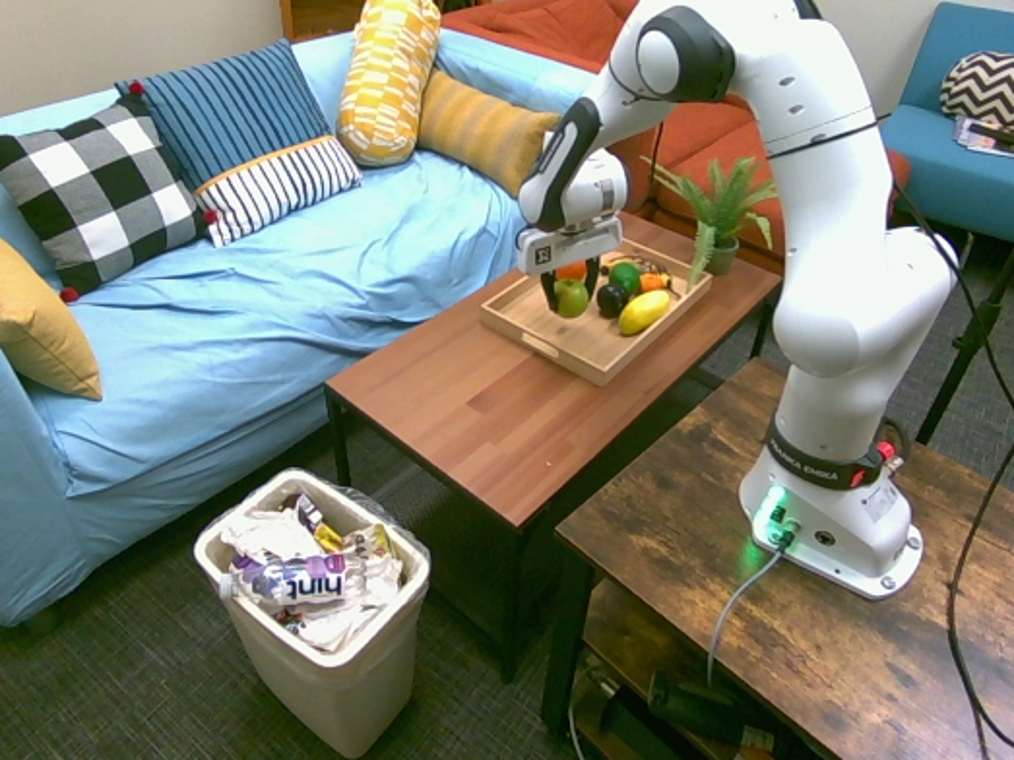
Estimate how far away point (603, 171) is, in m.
1.188
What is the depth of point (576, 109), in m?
1.048
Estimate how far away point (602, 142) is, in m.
1.047
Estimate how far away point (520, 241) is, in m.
1.326
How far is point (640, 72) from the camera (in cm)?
96.3
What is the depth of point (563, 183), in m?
1.112
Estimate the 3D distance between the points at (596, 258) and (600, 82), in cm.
43.1
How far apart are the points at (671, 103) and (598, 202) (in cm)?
22.4
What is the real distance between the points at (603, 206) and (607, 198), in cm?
1.3
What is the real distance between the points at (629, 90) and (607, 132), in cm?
6.6
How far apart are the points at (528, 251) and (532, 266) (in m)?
0.032
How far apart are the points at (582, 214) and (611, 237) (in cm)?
21.6
